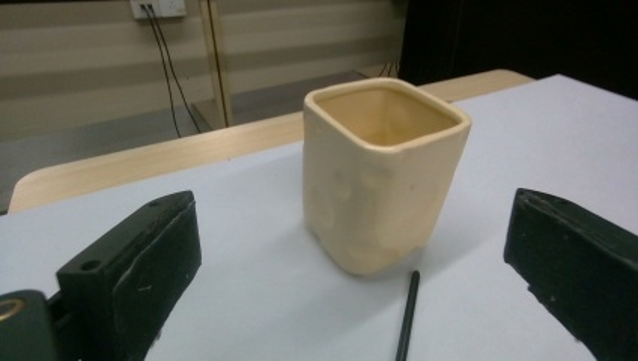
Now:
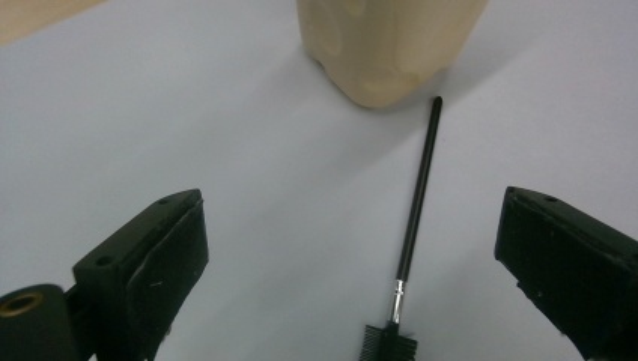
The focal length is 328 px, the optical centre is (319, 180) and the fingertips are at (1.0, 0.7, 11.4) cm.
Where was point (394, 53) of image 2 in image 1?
[374, 228]
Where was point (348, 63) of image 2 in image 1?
[338, 235]
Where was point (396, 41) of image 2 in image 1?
[374, 218]
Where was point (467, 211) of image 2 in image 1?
out of view
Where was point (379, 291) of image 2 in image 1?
out of view
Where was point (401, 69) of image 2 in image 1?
[381, 244]
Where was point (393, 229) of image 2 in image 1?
out of view
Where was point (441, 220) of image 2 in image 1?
out of view
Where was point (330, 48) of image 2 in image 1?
[325, 222]
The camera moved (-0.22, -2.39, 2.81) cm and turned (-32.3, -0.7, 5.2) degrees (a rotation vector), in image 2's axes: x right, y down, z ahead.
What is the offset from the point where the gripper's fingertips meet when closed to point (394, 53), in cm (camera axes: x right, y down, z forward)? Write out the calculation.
In image 1: (374, 228)
Lens distortion: small
Corrected for the turn = (374, 228) rotated by (32.3, 0.7, -5.2) degrees = (379, 28)
Shift in y = 28 - 53 = -25 px
Pixels from centre = 28 - 180 = -152 px
Depth = (focal length * move down - pixels from centre * move ahead) / shift = (328 * (-2.39) - (-152) * 2.81) / (-25) = (-783.92 - (-427.12)) / (-25) = -356.8 / (-25) = 14.3 cm
Right of the camera = (x - centre x) * depth / focal length = (394 - 319) * 14.3 / 328 = 3.3 cm
Down from the camera = (y - centre y) * depth / focal length = (53 - 180) * 14.3 / 328 = -5.5 cm
Offset = (right, down, depth) - fingertips = (3.3, -5.5, 14.3) - (1.0, 0.7, 11.4) = (2.3, -6.2, 2.9) cm
If I closed now, would that point be between the fingertips? no
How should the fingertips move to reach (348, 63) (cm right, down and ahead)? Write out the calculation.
In image 1: (338, 235)
Lens distortion: small
Corrected for the turn = (338, 235) rotated by (32.3, 0.7, -5.2) degrees = (340, 40)
Shift in y = 40 - 63 = -23 px
Pixels from centre = 40 - 180 = -140 px
Depth = (focal length * move down - pixels from centre * move ahead) / shift = (328 * (-2.39) - (-140) * 2.81) / (-23) = (-783.92 - (-393.4)) / (-23) = -390.52 / (-23) = 17.0 cm
Right of the camera = (x - centre x) * depth / focal length = (348 - 319) * 17.0 / 328 = 1.5 cm
Down from the camera = (y - centre y) * depth / focal length = (63 - 180) * 17.0 / 328 = -6.1 cm
Offset = (right, down, depth) - fingertips = (1.5, -6.1, 17.0) - (1.0, 0.7, 11.4) = (0.5, -6.8, 5.6) cm
If I closed now, would that point be between the fingertips? no
